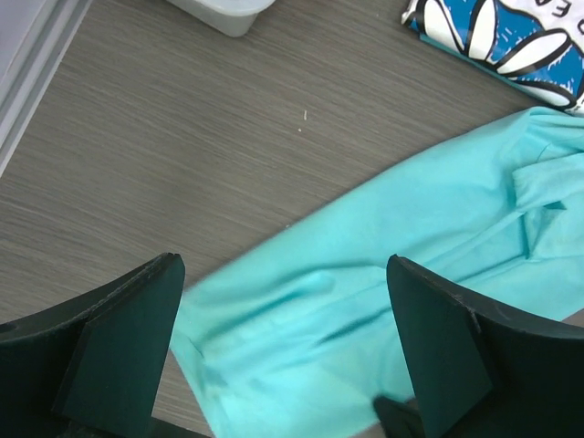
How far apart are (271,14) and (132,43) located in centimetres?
14.7

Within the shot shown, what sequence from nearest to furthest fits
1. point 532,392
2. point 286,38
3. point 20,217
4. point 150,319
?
point 532,392
point 150,319
point 20,217
point 286,38

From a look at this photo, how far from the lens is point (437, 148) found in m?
0.395

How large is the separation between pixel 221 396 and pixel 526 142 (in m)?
0.428

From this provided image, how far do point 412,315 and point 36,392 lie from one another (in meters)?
0.103

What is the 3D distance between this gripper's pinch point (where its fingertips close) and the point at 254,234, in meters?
0.214

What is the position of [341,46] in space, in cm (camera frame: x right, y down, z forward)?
(5.4, -19.2, 39.0)

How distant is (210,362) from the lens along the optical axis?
345 mm

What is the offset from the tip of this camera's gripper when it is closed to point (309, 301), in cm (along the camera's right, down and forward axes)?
(2.0, 6.3, 21.2)

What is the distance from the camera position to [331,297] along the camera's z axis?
365 millimetres

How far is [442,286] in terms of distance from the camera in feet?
0.344

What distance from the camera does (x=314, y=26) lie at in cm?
38.8

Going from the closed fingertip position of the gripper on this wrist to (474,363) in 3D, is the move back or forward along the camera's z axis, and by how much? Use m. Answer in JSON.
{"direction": "back", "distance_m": 0.069}

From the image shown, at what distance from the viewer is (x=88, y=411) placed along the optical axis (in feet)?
0.261

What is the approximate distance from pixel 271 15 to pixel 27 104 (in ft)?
0.855

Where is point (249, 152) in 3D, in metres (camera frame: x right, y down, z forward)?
(-0.044, -0.070, 0.367)

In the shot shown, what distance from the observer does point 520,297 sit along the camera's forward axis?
0.389 meters

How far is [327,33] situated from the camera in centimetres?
38.9

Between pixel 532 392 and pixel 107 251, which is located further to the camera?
pixel 107 251

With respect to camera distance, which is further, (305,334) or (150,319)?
(305,334)

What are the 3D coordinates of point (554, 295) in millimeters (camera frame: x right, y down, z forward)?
(291, 83, 394)

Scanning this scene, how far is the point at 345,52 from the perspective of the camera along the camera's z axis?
1.281ft

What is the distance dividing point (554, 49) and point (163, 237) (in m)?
0.452

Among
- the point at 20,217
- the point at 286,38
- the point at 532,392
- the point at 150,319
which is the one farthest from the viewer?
the point at 286,38

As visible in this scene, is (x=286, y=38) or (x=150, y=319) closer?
(x=150, y=319)

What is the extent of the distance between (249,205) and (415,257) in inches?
7.23

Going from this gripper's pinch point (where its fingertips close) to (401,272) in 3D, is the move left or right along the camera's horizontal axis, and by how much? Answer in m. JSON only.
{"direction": "right", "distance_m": 0.043}
